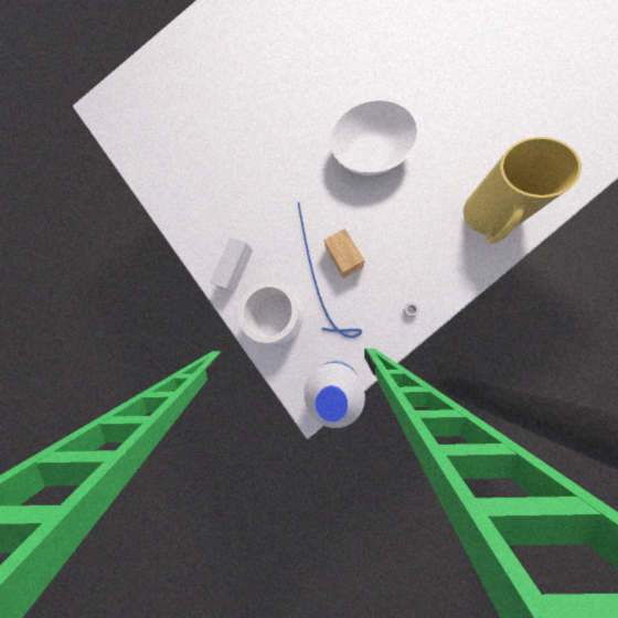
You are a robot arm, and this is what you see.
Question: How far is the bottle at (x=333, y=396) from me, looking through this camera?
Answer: The range from the camera to the bottle at (x=333, y=396) is 20.4 cm.

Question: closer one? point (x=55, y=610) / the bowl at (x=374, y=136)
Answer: In the depth comparison of point (x=55, y=610) and the bowl at (x=374, y=136), the closer one is the bowl at (x=374, y=136).

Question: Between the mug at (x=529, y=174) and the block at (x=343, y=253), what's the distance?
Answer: A straight line from the mug at (x=529, y=174) to the block at (x=343, y=253) would be 28.1 cm long.

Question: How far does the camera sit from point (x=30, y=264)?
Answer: The camera sees point (x=30, y=264) at a depth of 137.1 cm.

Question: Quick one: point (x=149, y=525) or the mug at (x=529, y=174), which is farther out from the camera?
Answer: Between point (x=149, y=525) and the mug at (x=529, y=174), the one that lies farther from the camera is point (x=149, y=525).

